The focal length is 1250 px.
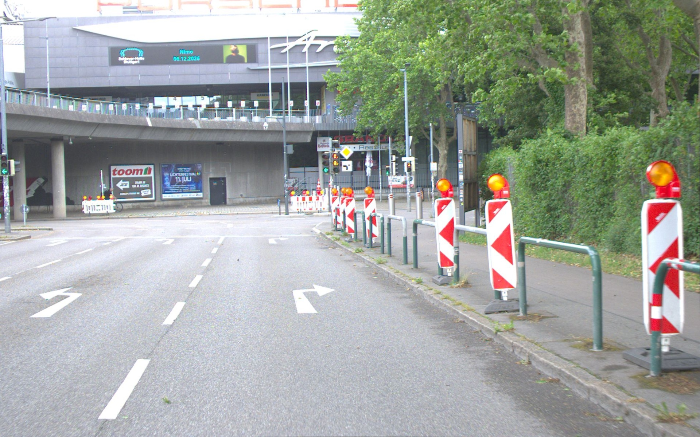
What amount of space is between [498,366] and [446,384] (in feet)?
3.38

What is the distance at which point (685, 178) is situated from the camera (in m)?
20.2

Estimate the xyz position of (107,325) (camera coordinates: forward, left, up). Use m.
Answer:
(14.55, 2.80, -1.29)

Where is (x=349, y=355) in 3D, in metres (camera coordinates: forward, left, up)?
(11.80, -0.01, -1.32)

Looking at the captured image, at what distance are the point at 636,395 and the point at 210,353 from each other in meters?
4.79

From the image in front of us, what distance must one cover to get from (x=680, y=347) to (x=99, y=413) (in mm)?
4877

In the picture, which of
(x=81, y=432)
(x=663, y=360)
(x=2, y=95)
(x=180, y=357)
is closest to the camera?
(x=81, y=432)

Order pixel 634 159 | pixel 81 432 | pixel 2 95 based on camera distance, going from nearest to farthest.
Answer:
1. pixel 81 432
2. pixel 634 159
3. pixel 2 95

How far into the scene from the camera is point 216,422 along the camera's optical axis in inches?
329

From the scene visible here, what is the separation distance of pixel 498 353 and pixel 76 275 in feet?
45.6

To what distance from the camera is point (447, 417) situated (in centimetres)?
862

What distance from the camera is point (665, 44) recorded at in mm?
57480

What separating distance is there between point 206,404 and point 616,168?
52.3ft

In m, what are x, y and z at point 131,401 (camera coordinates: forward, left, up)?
(9.22, 1.60, -1.38)

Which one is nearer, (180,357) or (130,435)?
(130,435)

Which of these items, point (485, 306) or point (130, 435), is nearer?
point (130, 435)

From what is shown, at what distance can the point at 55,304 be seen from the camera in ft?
56.5

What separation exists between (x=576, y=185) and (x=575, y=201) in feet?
1.22

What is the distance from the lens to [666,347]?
9791mm

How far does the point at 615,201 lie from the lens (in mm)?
23898

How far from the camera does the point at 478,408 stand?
29.4 feet

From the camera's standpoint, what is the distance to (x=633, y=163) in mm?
22494
